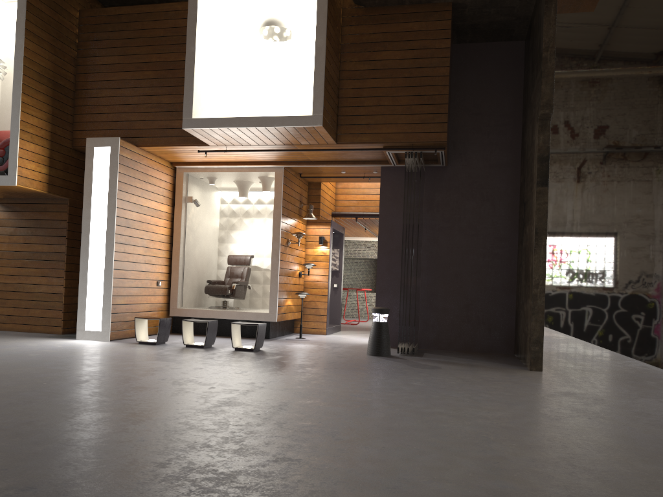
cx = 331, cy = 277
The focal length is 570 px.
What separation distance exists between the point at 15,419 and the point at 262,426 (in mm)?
1572

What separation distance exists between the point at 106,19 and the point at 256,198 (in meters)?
4.15

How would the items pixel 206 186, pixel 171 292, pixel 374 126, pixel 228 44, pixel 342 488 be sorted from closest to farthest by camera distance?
pixel 342 488
pixel 374 126
pixel 228 44
pixel 171 292
pixel 206 186

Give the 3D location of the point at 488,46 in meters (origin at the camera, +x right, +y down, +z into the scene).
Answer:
(2.57, -3.79, 9.40)

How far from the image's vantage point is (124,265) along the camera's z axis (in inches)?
351

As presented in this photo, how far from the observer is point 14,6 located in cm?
975

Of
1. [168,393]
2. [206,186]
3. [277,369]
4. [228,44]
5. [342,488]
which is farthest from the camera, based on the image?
[206,186]

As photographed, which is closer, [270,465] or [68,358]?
[270,465]

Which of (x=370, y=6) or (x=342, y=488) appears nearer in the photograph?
(x=342, y=488)

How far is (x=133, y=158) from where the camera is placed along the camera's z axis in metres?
9.04

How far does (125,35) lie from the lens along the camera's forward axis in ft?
30.3

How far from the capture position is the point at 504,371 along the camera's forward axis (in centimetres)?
708

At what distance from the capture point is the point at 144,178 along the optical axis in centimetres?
940

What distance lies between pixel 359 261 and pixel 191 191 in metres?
10.3

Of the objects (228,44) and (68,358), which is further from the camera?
(228,44)

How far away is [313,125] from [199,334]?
467 cm

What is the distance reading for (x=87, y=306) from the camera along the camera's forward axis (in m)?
8.69

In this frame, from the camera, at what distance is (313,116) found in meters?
7.56

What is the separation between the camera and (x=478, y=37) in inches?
364

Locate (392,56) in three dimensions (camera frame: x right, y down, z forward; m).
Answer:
(0.88, -3.20, 8.31)

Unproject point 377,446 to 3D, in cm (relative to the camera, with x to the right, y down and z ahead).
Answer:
(27, 100, 340)

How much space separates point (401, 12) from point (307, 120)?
2317 millimetres

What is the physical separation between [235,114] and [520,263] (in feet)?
16.9
